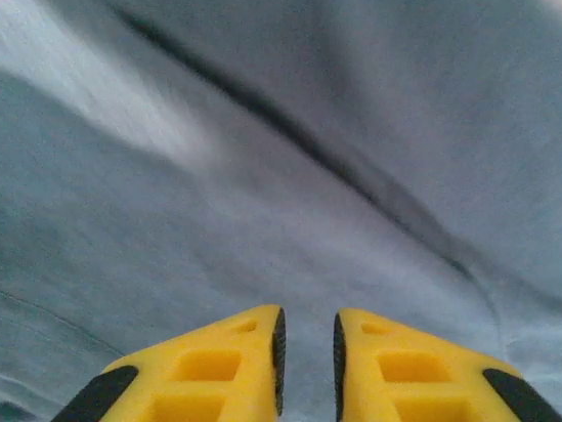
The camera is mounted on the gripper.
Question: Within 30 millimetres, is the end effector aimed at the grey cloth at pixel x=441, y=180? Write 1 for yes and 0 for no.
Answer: 0

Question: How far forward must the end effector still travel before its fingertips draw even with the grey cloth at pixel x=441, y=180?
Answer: Roughly 84 millimetres.

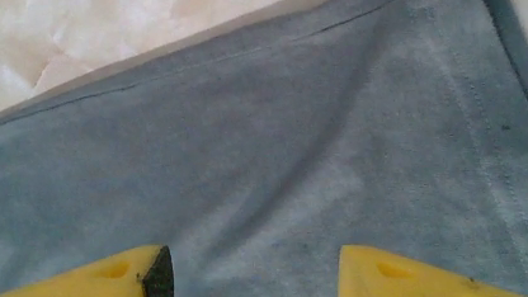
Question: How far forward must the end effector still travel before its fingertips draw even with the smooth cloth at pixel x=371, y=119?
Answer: Roughly 98 millimetres.

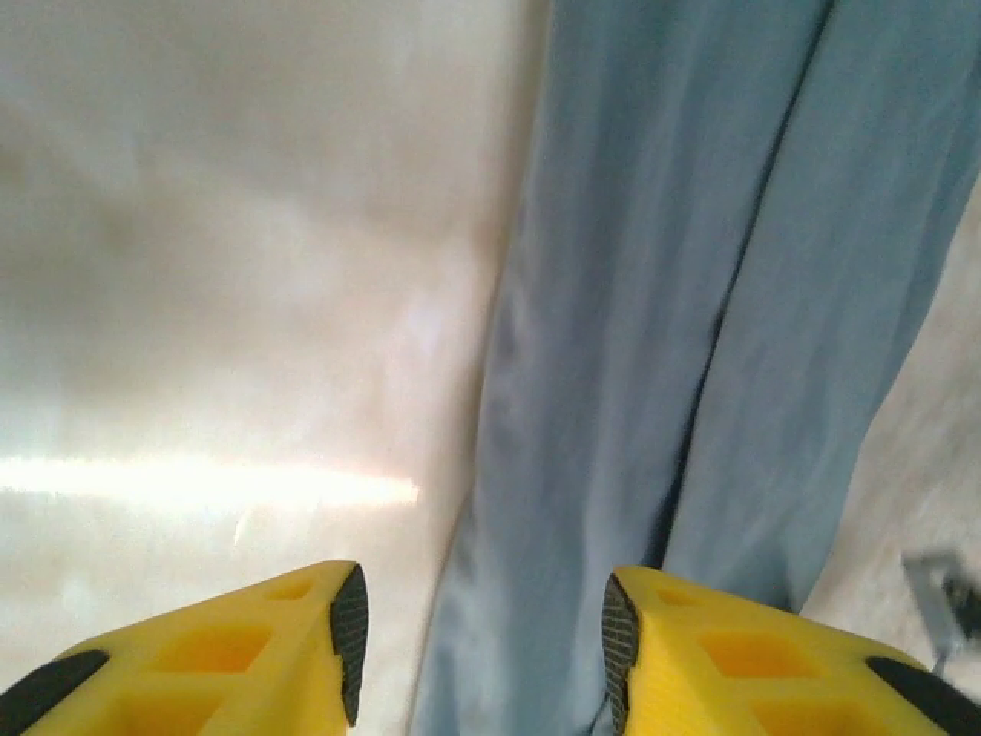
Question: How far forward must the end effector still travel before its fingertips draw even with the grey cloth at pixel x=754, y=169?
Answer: Roughly 126 millimetres.

